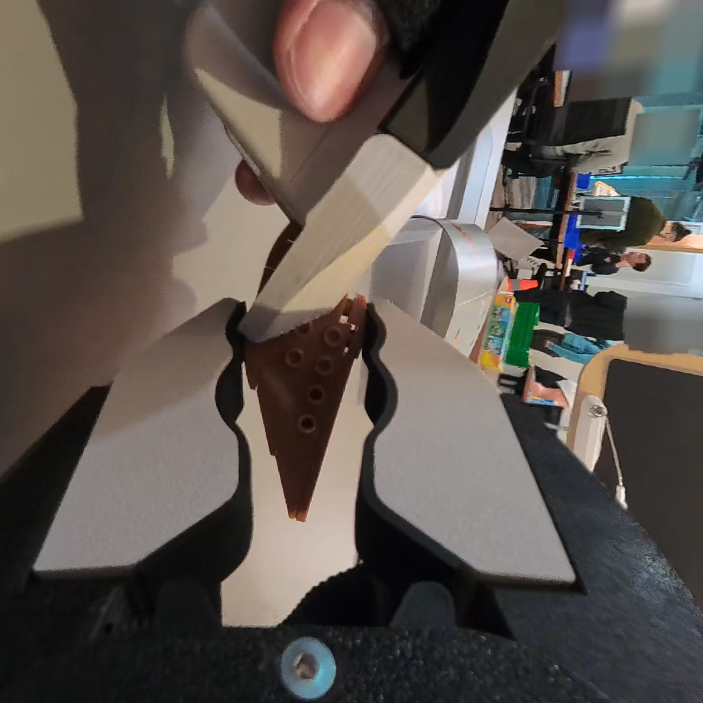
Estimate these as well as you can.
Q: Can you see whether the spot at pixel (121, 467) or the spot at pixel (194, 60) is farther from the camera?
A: The more distant is the spot at pixel (194, 60).
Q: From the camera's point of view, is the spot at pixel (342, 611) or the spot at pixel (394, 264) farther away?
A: The spot at pixel (394, 264) is the more distant one.
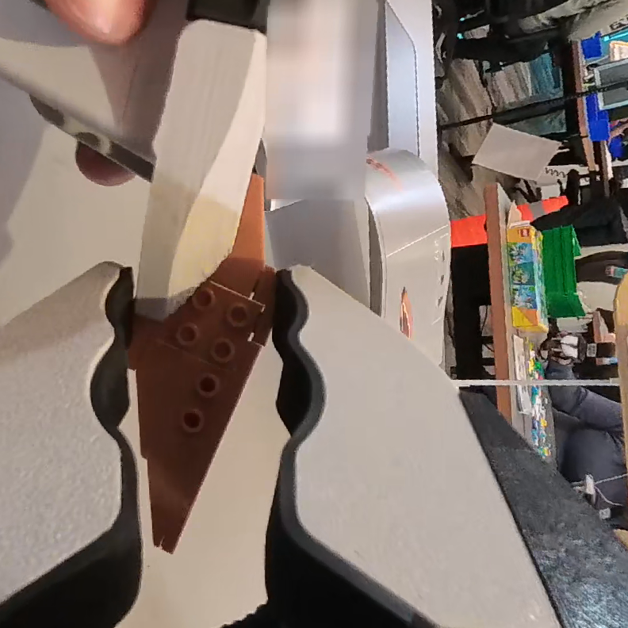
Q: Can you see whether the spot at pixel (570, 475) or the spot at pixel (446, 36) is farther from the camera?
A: The more distant is the spot at pixel (446, 36).
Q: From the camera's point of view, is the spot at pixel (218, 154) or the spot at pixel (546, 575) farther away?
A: The spot at pixel (218, 154) is the more distant one.
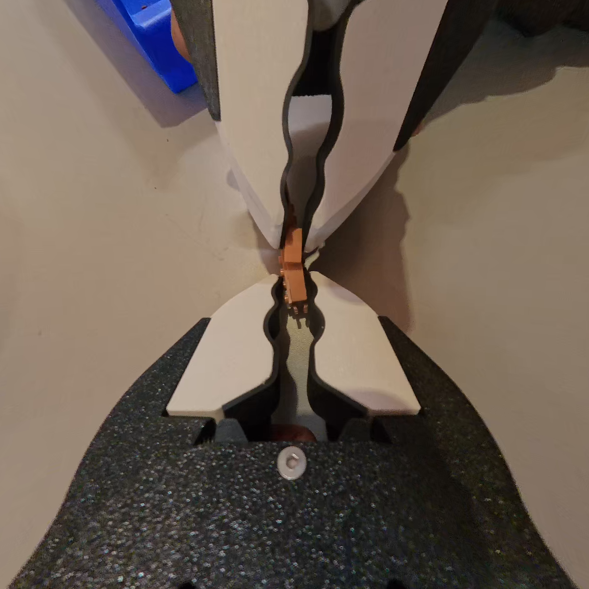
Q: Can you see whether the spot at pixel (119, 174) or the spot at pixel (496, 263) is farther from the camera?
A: The more distant is the spot at pixel (119, 174).
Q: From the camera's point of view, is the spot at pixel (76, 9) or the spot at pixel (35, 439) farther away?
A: The spot at pixel (76, 9) is the more distant one.
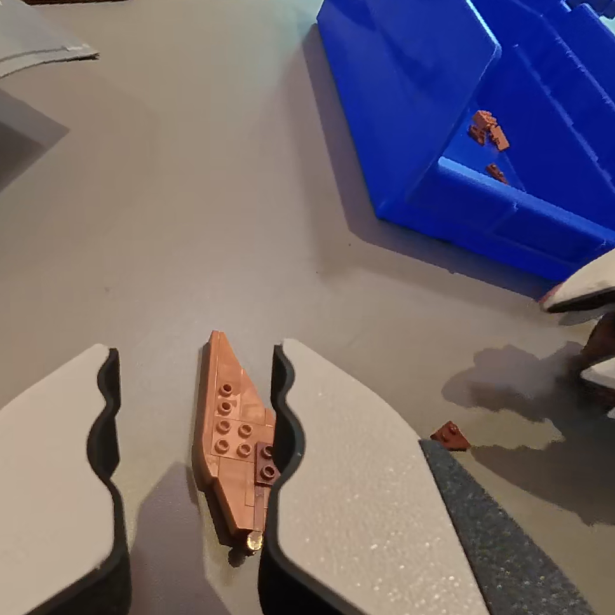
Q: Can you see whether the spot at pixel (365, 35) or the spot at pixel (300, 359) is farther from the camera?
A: The more distant is the spot at pixel (365, 35).
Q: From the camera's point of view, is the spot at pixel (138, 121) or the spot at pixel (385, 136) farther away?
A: The spot at pixel (385, 136) is the more distant one.
